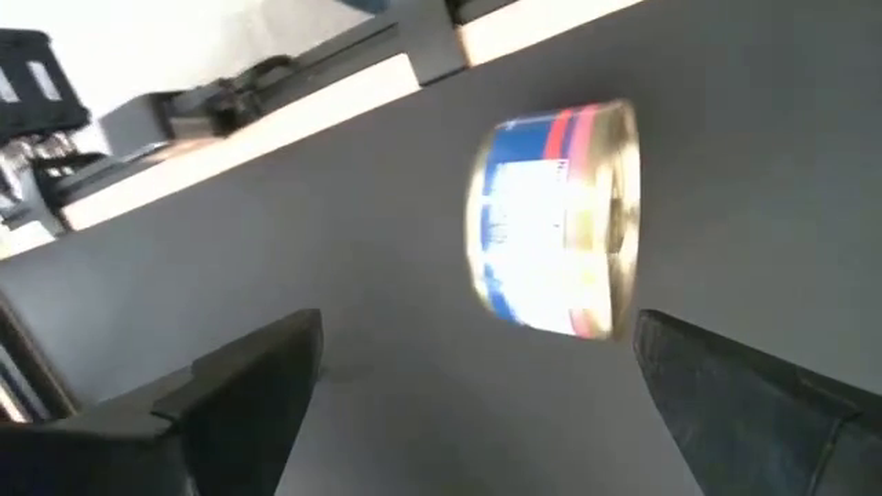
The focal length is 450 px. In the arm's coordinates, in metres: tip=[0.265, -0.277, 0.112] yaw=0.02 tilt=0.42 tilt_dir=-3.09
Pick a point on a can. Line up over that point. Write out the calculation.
Can: at (556, 218)
Where the gripper would land: (526, 273)
Error right in the image: about 0.007 m
Error up in the image: about 0.019 m
Image right, in the arm's axes = (cos(yaw), sin(yaw)) = (cos(0.02), sin(0.02)) = (1.000, 0.020)
Image up, in the arm's axes = (-sin(yaw), cos(yaw)) = (-0.020, 1.000)
Move = error right * image right + error up * image up = 0.007 * (1.000, 0.020) + 0.019 * (-0.020, 1.000) = (0.007, 0.019) m
Target = tip + move = (0.265, -0.277) + (0.007, 0.019) = (0.272, -0.258) m
Distance to move = sqrt(0.007^2 + 0.019^2) = 0.02025 m
Lined up to begin with (within 0.02 m)? 0.02025 >= 0.02, so no
